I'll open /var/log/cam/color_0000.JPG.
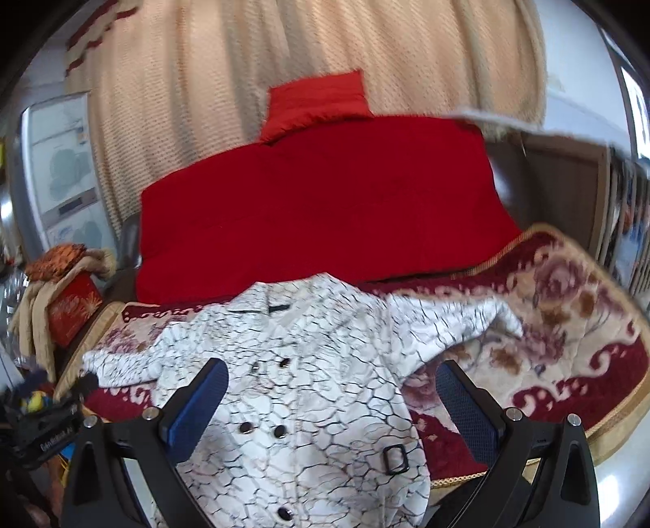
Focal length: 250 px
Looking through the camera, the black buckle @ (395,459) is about nine inches away.
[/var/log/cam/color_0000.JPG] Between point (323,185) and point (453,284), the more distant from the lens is point (323,185).
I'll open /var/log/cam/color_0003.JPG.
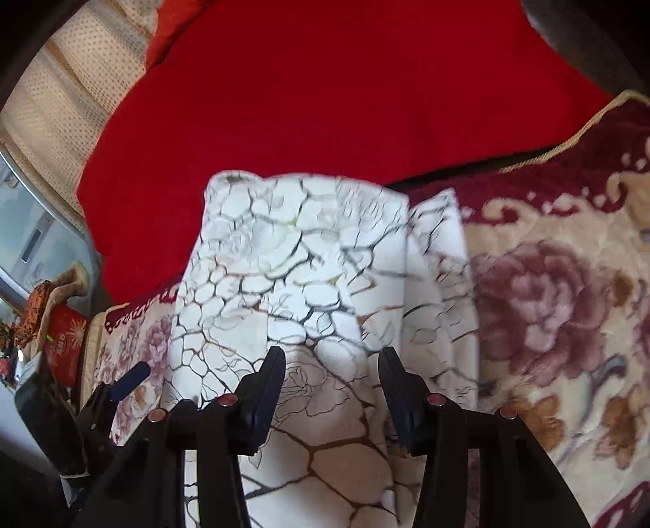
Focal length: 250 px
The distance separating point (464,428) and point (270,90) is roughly fourteen inches.
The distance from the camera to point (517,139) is seven inches.
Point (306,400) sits five inches from the camera.
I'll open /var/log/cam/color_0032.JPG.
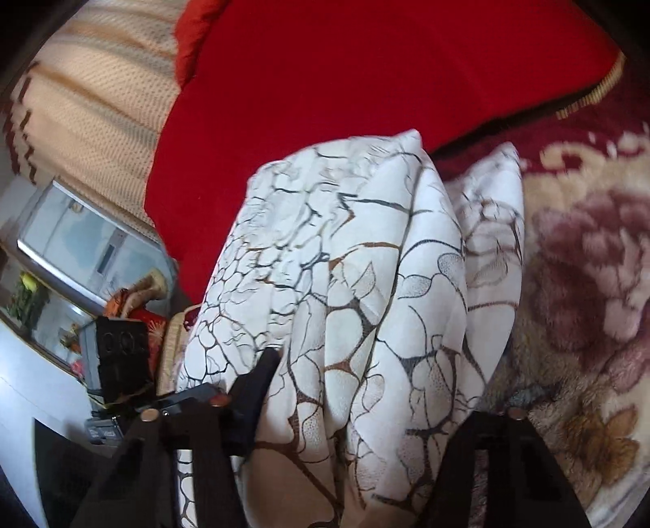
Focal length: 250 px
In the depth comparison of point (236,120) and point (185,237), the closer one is point (236,120).
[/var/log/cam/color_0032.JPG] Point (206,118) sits sixteen inches from the camera.
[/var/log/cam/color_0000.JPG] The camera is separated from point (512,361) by thirteen inches.
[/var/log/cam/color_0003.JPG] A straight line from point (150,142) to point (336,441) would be nineteen inches long.
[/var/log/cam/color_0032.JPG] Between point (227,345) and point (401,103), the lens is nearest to point (227,345).
